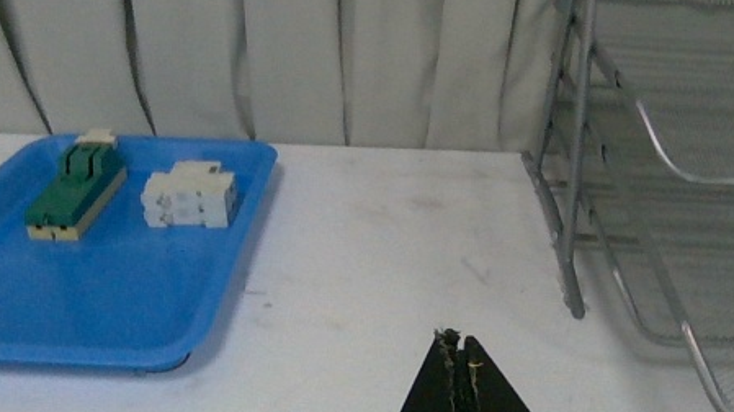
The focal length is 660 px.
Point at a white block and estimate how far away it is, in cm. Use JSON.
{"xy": [188, 197], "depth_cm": 57.9}
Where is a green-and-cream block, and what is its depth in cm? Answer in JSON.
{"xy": [74, 193], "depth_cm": 58.0}
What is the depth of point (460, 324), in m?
0.496
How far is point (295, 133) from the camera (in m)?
0.722
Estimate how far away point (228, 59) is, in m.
0.669
